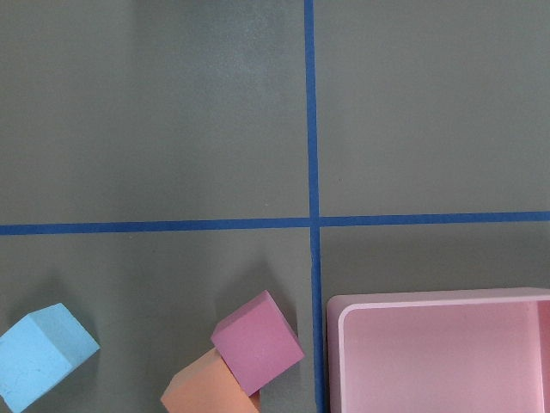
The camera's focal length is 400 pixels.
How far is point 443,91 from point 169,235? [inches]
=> I'd say 12.9 in.
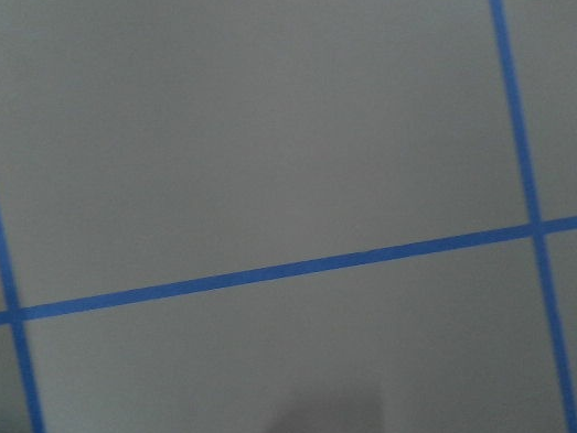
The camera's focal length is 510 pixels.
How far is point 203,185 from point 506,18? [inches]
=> I'd say 10.4 in.
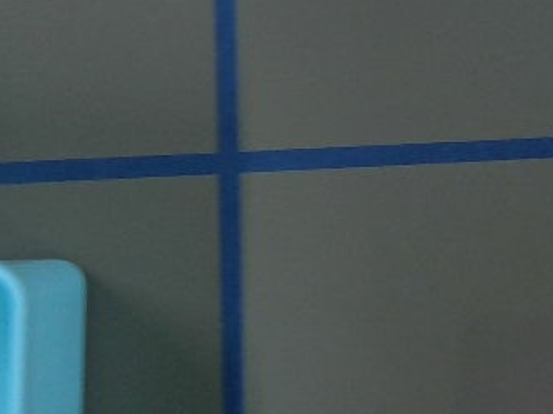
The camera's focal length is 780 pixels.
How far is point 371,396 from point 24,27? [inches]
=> I'd say 9.3 in.
